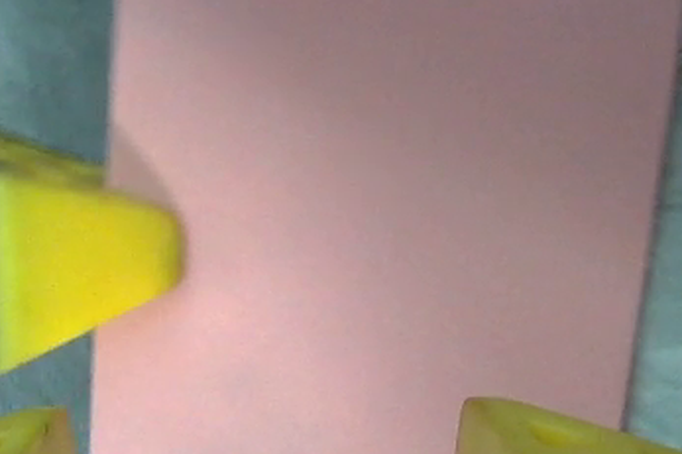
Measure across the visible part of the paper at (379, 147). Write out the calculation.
Actual size ≈ 9.8 cm
Edges: (113, 131), (661, 164)
Size in pixels = √((661 - 113)² + (164 - 131)²) = 549 px
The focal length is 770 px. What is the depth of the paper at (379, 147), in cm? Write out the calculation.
Distance = focal length × actual size / size in pixels = 770 × 9.8 / 549 = 13.7 cm
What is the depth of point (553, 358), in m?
0.128
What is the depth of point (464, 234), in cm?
13.4
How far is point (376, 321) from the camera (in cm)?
14.1
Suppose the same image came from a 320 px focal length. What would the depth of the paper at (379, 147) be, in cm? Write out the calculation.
Distance = focal length × actual size / size in pixels = 320 × 9.8 / 549 = 5.7 cm
